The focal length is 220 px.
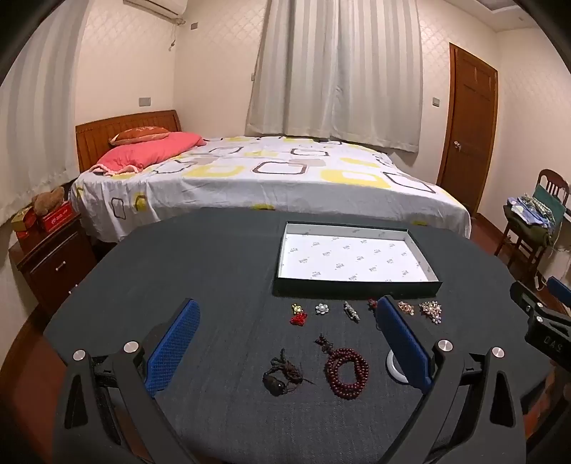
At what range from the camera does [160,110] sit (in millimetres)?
1638

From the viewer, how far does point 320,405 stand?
0.208 meters

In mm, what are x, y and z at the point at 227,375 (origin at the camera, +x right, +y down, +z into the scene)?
(-80, 179, 238)

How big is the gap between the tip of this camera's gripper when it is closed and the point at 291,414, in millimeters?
186

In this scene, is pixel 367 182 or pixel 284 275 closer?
pixel 284 275

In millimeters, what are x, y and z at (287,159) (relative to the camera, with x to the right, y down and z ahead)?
(-3, -408, 1070)

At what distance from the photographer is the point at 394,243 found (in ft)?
1.711

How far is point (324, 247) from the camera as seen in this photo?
0.502m

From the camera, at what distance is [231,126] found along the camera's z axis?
1.936m

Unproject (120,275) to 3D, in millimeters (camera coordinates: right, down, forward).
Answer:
(-373, 81, 377)

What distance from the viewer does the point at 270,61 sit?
4.935ft

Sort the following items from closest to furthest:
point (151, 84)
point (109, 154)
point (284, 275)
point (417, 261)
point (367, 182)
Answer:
point (284, 275)
point (417, 261)
point (367, 182)
point (109, 154)
point (151, 84)

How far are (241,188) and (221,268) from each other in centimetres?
39.3

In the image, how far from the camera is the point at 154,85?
1.418m

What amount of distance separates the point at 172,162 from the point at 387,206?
1.093 meters

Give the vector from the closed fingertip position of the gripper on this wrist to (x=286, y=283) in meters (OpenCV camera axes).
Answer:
(-0.003, 0.040, 0.233)

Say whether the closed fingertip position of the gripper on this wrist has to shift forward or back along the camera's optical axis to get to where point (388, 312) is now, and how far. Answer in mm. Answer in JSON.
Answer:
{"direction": "back", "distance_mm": 37}

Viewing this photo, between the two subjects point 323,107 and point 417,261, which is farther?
point 323,107

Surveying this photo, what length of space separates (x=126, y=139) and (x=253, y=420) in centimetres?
160.0

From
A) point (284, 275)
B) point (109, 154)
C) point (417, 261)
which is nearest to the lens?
point (284, 275)

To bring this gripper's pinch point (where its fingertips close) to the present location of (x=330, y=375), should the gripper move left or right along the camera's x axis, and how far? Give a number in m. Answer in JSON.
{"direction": "right", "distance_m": 0.054}

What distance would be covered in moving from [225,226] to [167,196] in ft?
1.230

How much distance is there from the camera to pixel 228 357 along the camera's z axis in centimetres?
26.2

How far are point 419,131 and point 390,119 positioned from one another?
1.107 ft

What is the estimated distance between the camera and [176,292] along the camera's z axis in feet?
1.175

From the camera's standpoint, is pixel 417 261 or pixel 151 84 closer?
pixel 417 261

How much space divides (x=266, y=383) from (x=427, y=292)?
0.339m
